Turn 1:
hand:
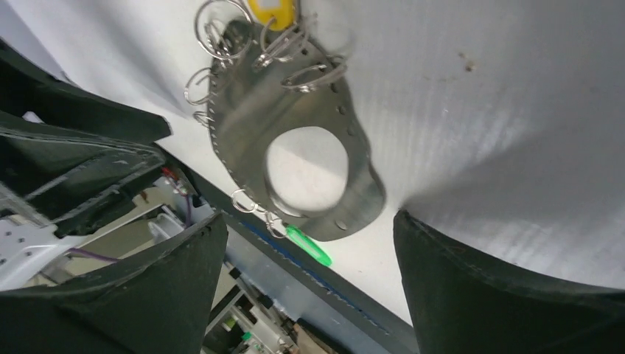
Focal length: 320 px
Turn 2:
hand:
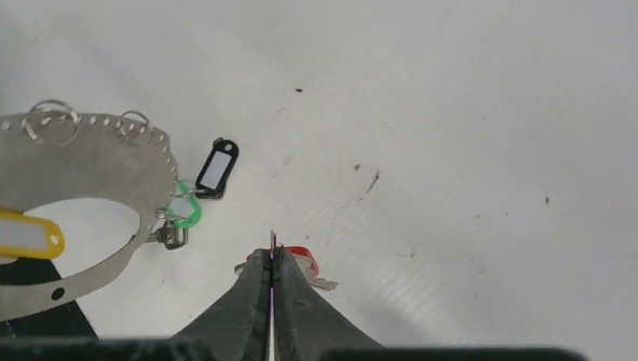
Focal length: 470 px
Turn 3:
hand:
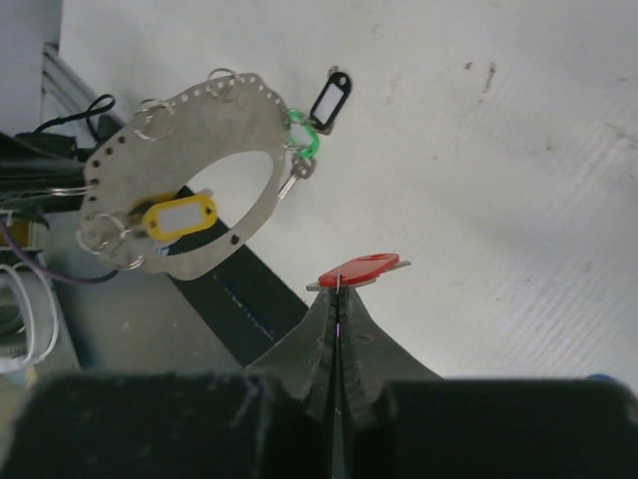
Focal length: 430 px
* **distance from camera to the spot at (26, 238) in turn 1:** 0.376 metres.
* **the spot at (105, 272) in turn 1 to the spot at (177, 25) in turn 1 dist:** 0.138 metres.
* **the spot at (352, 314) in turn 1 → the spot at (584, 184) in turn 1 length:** 0.294 metres.
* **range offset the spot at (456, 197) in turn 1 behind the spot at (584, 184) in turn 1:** 0.034 metres.
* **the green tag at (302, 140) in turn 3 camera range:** 0.359 metres.
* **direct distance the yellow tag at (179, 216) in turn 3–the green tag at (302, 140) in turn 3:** 0.138 metres.
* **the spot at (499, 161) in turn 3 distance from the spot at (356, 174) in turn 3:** 0.110 metres.
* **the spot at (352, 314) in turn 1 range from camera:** 0.337 metres.
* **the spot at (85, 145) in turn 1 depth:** 0.192 metres.
